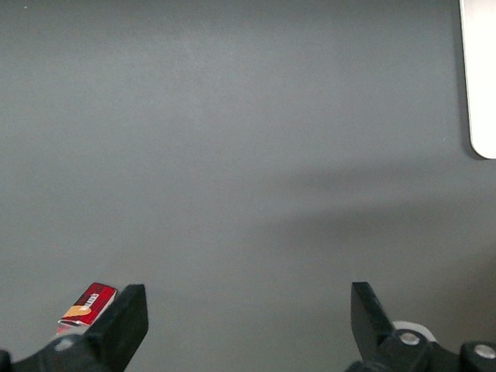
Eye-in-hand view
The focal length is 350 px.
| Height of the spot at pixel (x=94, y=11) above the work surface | 0 cm |
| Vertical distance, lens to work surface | 53 cm |
